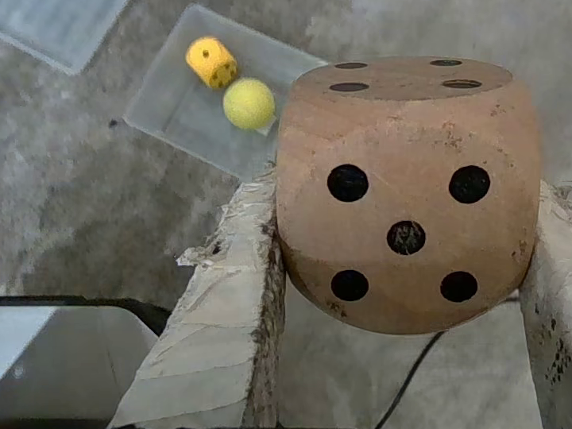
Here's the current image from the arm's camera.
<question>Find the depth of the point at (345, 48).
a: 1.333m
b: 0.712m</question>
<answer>b</answer>
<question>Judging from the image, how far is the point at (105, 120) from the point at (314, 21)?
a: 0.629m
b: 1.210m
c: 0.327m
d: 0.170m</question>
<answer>c</answer>
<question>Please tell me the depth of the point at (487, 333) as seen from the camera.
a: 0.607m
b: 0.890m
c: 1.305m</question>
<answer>a</answer>
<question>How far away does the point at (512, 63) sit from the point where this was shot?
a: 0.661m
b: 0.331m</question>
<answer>a</answer>
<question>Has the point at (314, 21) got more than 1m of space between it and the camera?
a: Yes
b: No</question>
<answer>b</answer>
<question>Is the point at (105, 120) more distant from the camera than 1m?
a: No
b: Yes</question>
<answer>a</answer>
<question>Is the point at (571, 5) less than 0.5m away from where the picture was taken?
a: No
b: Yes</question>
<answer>a</answer>
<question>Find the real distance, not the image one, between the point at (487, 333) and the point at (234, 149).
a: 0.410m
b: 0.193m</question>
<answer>a</answer>
